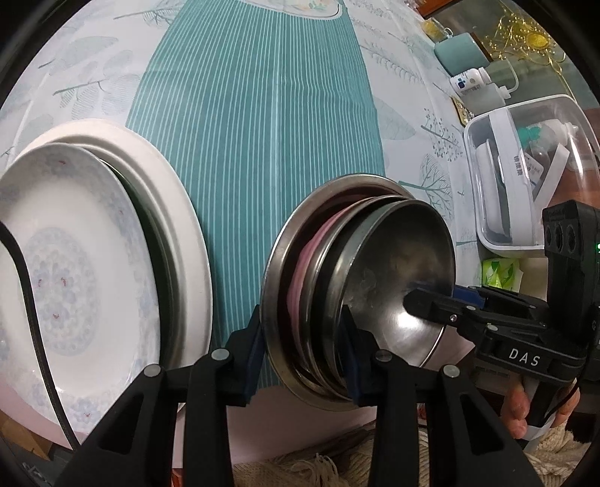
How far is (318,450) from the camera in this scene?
0.172 metres

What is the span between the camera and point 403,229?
0.445 feet

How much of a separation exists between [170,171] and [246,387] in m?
0.117

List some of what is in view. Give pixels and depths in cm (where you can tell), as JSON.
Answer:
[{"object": "teal striped runner", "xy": [263, 131], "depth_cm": 15.6}, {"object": "clear plastic box", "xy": [525, 169]}]

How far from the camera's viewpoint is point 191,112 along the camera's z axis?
0.433 feet

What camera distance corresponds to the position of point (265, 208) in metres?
0.157

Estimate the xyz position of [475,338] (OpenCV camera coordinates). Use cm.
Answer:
(10.1, 4.9, 9.7)

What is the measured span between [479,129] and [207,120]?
43.5 centimetres

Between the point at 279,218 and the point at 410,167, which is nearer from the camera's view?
the point at 279,218

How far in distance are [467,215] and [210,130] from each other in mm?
364

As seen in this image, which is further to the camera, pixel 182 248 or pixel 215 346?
pixel 215 346

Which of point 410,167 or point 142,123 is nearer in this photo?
point 142,123

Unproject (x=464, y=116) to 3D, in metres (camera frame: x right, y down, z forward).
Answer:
(0.340, -0.283, 0.318)

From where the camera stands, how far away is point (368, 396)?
0.206 feet

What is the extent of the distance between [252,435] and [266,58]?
335mm

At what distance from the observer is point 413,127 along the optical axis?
0.236 meters

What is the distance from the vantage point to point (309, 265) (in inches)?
3.95

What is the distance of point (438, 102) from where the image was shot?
0.281m
